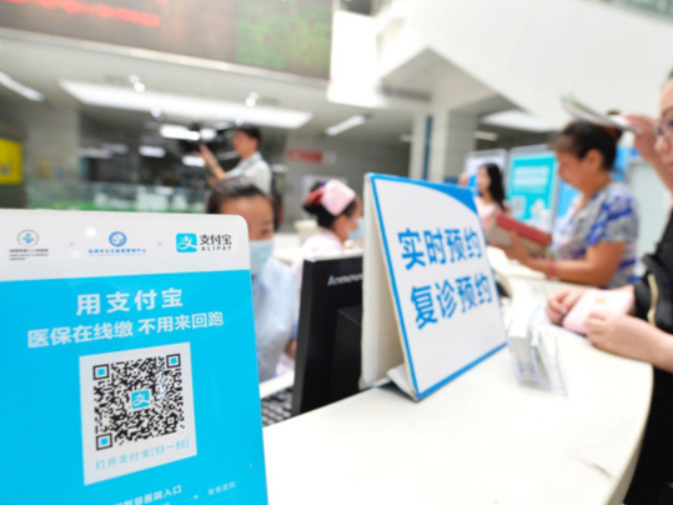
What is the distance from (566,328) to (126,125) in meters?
12.6

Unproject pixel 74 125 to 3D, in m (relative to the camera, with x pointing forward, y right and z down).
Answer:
(10.21, -6.04, -2.97)

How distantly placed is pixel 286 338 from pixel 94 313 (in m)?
1.23

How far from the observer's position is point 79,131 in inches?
408

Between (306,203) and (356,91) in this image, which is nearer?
(306,203)

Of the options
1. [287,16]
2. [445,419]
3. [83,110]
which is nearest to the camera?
[445,419]

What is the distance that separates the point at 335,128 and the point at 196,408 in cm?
1042

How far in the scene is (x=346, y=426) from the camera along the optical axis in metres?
0.59

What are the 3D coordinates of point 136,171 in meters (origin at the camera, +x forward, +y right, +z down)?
(11.62, -5.29, -2.18)

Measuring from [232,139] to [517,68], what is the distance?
10.5 feet

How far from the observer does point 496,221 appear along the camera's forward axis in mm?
1784

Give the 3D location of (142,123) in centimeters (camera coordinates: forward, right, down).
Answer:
(1094, -483, -329)

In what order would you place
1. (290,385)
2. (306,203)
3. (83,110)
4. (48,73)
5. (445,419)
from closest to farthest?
(445,419) → (290,385) → (306,203) → (48,73) → (83,110)

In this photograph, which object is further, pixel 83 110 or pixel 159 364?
pixel 83 110

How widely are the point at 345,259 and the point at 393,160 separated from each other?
12.6 metres

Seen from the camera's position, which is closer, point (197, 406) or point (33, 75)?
point (197, 406)

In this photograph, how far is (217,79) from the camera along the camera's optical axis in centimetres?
608

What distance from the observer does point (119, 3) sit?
4.55 metres

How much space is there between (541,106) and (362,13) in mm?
3793

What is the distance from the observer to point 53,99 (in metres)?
9.12

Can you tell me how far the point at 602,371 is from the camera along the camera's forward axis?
79cm

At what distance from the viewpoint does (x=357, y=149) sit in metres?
12.3

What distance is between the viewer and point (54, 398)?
13.9 inches
